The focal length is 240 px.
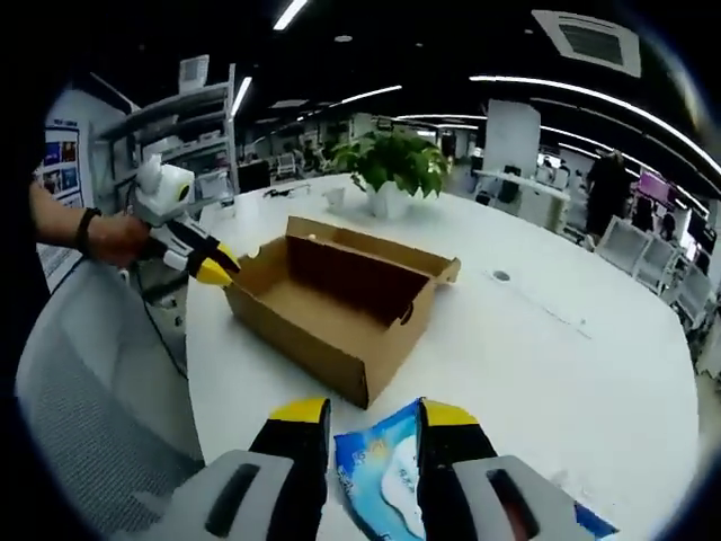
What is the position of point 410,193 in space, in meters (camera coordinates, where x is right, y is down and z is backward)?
(0.120, -0.295, -0.684)

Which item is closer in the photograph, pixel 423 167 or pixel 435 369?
pixel 435 369

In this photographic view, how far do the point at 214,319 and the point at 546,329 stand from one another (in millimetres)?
576

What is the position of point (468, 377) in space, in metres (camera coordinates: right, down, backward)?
(0.120, 0.109, -0.267)

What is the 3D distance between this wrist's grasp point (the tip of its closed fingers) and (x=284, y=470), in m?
0.086

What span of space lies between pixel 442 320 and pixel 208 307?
1.380 ft

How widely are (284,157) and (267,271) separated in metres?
6.189

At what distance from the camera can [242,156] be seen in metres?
4.725

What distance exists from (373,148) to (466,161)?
5340 mm

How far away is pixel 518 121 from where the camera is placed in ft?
11.427

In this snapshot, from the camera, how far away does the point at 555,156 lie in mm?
3874

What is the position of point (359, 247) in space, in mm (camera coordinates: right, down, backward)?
(-26, -93, -522)

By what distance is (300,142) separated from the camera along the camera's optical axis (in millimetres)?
5197

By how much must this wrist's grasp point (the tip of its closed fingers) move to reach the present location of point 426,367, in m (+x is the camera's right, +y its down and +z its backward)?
(0.057, 0.043, -0.155)

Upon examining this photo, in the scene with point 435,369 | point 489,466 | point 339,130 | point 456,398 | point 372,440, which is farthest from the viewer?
point 339,130

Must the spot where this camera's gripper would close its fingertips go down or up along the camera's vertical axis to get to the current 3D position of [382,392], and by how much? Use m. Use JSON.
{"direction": "down", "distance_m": 0.062}

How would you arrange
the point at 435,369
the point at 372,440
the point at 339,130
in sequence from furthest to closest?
1. the point at 339,130
2. the point at 435,369
3. the point at 372,440

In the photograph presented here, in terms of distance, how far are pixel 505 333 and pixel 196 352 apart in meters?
0.481

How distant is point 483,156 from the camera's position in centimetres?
438.6

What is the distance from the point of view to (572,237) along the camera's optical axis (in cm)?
201.2

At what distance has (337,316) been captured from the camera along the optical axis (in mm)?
362

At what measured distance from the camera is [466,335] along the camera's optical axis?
0.326m

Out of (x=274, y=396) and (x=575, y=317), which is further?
(x=575, y=317)

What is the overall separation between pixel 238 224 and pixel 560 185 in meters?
5.611

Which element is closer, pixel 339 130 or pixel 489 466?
pixel 489 466

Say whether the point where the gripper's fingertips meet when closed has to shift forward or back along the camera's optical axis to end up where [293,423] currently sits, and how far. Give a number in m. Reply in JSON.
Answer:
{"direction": "back", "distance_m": 0.050}

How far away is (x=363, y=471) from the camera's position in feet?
0.500
